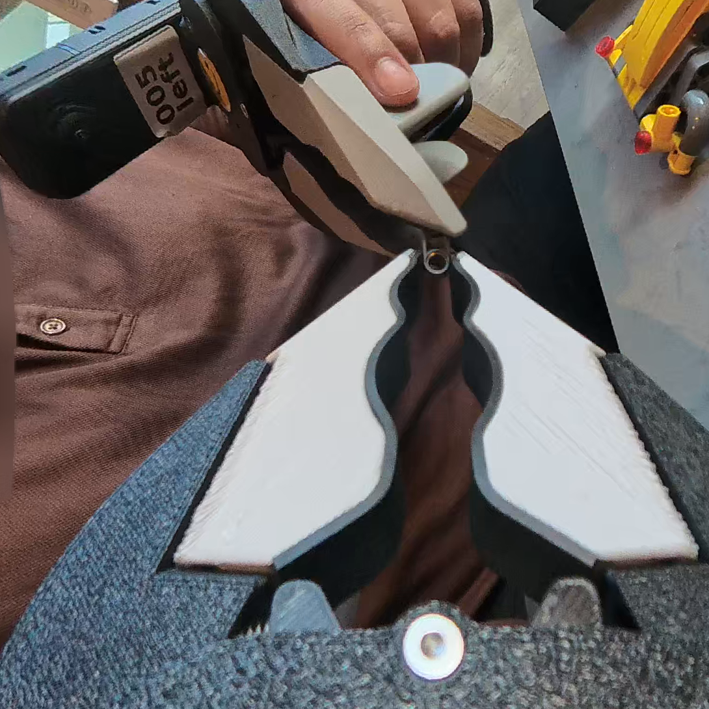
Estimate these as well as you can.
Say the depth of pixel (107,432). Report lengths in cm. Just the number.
29.0
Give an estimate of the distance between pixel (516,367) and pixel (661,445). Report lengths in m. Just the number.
0.027
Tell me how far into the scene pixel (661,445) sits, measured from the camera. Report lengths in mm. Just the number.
74
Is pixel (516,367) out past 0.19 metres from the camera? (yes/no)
No
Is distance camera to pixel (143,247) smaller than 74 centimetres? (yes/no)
Yes
